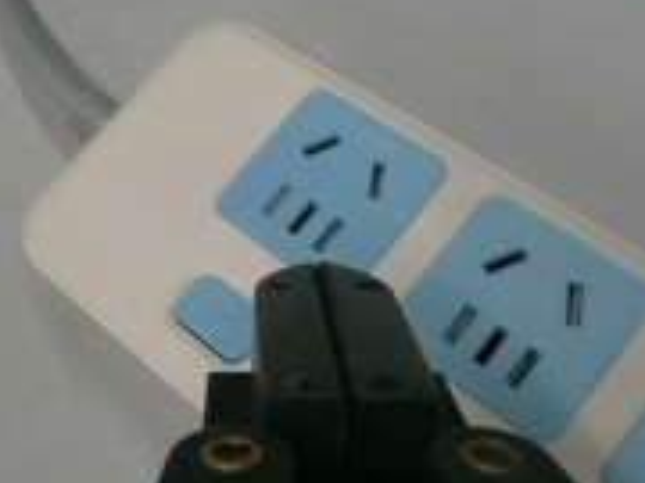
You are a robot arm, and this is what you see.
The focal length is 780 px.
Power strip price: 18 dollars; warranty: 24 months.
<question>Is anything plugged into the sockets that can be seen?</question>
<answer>No, they look empty.</answer>
<question>How far is the small blue button at 216,320 located from the surface at 471,55? [mm]</question>
<answer>95 mm</answer>
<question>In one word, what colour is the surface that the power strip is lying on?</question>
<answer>Grey</answer>
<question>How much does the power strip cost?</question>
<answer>The power strip costs 18 dollars.</answer>
<question>Tell me the distance from the camera to the small blue button at 216,320. [mm]</question>
<answer>145 mm</answer>
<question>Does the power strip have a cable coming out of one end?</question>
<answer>Yes, a grey one.</answer>
